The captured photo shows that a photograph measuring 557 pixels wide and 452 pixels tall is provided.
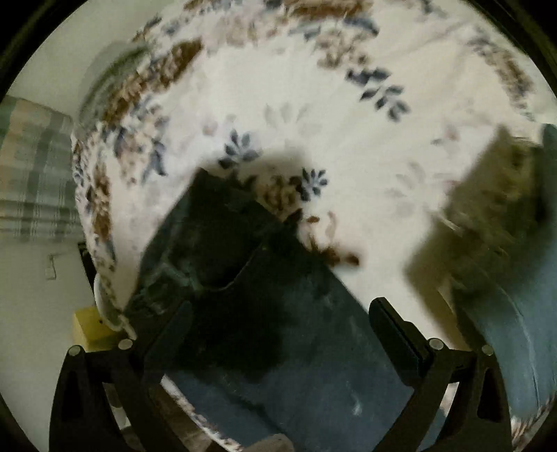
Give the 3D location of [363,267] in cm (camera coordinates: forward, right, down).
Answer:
(17.8, 7.5, 2.9)

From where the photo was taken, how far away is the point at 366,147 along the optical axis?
175 millimetres

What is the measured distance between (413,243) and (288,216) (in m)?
0.12

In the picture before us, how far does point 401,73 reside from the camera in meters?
0.16

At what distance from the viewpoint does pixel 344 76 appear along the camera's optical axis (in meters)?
0.18

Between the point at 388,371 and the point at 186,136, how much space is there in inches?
14.11

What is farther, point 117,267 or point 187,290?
point 117,267

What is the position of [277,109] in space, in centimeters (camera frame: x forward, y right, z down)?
(19.8, -0.3, -13.4)

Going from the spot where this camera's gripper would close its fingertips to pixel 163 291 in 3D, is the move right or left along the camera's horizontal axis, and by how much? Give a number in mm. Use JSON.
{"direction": "left", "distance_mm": 147}

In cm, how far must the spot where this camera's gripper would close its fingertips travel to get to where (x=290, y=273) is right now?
6.8

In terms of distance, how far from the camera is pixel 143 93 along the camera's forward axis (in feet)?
0.86

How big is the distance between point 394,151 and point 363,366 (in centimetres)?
21.4

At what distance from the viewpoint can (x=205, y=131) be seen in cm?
22.1

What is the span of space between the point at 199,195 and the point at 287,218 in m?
0.10

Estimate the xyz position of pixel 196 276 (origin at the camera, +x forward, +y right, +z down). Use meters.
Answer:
(0.219, -0.091, 0.045)

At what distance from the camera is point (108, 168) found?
11.33 inches

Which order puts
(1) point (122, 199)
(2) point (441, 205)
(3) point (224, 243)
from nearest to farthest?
1. (2) point (441, 205)
2. (3) point (224, 243)
3. (1) point (122, 199)

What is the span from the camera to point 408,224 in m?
0.17

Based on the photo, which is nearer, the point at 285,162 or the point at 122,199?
the point at 285,162

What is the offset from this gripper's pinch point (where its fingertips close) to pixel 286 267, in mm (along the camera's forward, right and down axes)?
(68, 6, -5)

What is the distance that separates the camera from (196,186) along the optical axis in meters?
0.23

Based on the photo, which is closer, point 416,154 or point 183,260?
point 416,154

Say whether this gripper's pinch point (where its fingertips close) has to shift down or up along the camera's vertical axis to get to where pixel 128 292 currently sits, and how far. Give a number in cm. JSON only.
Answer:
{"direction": "down", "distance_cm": 6.3}

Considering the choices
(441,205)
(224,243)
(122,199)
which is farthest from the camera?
(122,199)

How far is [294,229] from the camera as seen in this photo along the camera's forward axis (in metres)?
0.20

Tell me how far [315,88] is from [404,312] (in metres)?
0.24

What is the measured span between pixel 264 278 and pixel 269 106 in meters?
0.18
